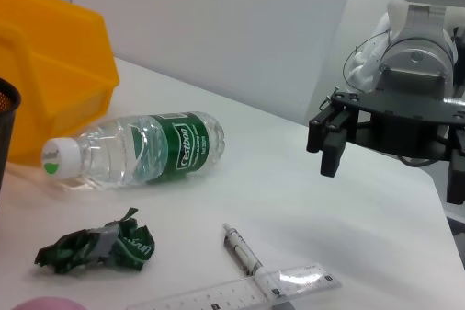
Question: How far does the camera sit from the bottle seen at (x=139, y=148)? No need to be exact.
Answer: About 48 cm.

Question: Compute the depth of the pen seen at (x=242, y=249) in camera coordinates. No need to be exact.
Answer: About 44 cm.

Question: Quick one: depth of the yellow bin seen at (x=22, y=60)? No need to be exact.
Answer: About 43 cm.

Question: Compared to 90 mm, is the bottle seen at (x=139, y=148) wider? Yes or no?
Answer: No.

